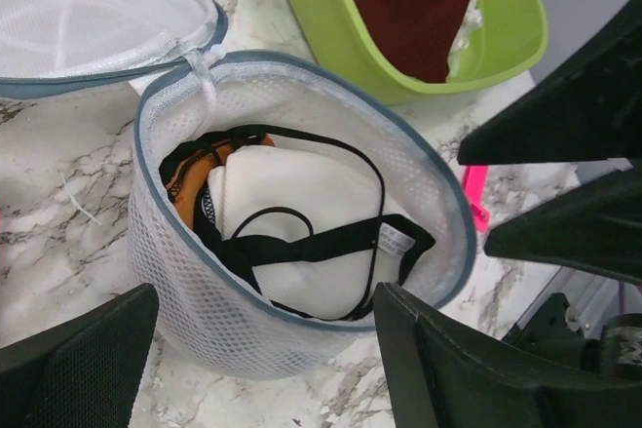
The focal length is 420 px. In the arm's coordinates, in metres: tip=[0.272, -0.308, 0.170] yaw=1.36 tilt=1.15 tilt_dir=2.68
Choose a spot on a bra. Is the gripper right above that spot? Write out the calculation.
Bra: pixel (297, 195)
Spot straight below the gripper: (248, 294)
Offset right in the image ≈ 0.064 m
Offset up in the image ≈ 0.069 m
Image right, in the arm's axes = (cos(yaw), sin(yaw)) = (cos(1.36), sin(1.36)) = (0.209, 0.978)
Image up, in the arm's axes = (-sin(yaw), cos(yaw)) = (-0.978, 0.209)
Move = offset right × image right + offset up × image up = 0.064 × (0.209, 0.978) + 0.069 × (-0.978, 0.209) = (-0.054, 0.077) m
New position = tip + move = (0.272, -0.308) + (-0.054, 0.077) = (0.218, -0.231) m
Length of the move = √((-0.054)² + 0.077²) = 0.094 m
Lined up (within 0.02 m)? 0.094 ≥ 0.02, so no
